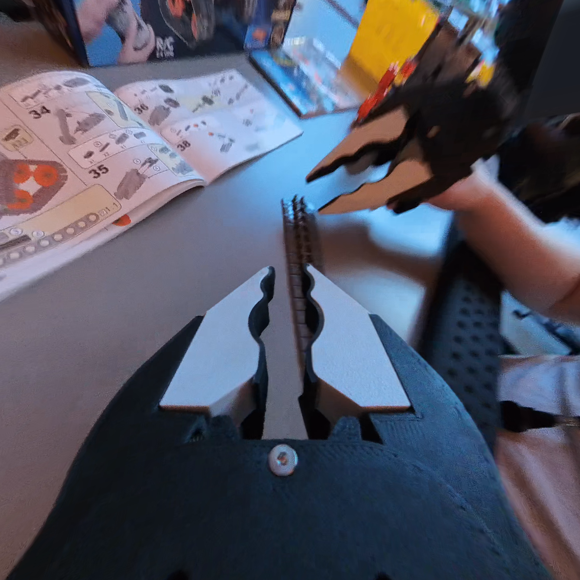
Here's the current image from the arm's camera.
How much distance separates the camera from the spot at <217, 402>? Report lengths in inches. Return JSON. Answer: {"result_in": 2.6}
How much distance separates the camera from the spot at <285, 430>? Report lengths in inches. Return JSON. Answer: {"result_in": 6.9}
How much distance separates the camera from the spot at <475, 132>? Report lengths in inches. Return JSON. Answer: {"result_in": 8.0}
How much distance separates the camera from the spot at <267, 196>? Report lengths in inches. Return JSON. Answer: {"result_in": 10.3}
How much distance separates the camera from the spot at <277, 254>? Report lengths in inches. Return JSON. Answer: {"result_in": 9.3}
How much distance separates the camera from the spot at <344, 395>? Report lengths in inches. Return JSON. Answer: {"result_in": 2.6}
